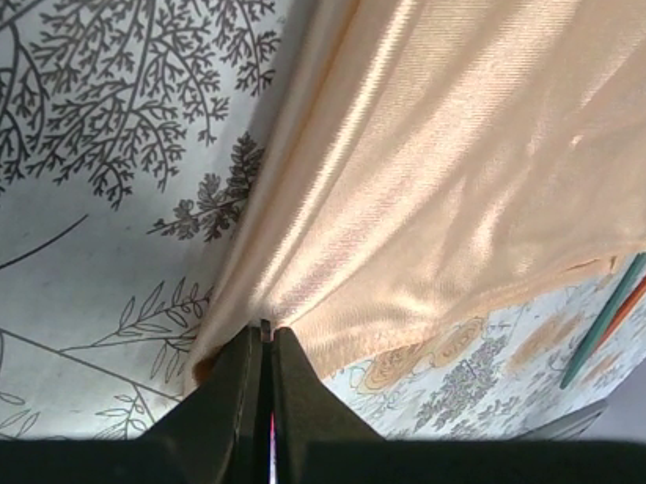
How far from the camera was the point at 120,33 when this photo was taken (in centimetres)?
8.2

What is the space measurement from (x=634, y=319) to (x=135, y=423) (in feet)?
1.543

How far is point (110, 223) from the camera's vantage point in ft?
0.333

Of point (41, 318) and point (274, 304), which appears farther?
point (274, 304)

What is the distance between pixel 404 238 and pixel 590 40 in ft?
0.211

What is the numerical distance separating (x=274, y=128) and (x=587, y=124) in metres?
0.122

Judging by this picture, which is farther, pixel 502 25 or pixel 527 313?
pixel 527 313

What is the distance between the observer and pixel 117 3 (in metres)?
0.079

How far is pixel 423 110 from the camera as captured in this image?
0.448 ft

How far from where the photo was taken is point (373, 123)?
127 mm

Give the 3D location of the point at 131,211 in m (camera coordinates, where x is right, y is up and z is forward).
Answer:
(-0.030, 0.005, 0.102)

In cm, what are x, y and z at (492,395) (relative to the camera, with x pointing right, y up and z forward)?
(9.1, -8.3, 37.0)

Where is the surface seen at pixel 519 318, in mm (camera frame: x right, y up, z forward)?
(84, -33, 299)

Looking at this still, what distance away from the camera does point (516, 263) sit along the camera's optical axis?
0.231 metres

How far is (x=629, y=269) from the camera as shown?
385mm

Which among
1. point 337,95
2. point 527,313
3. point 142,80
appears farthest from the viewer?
point 527,313

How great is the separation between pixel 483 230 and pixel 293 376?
0.105m

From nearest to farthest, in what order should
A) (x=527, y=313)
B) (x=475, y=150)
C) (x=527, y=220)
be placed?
(x=475, y=150) → (x=527, y=220) → (x=527, y=313)

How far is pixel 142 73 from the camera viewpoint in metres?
0.088

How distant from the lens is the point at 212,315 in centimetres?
13.4

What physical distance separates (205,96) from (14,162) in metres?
0.028

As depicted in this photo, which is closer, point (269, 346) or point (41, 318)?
point (41, 318)
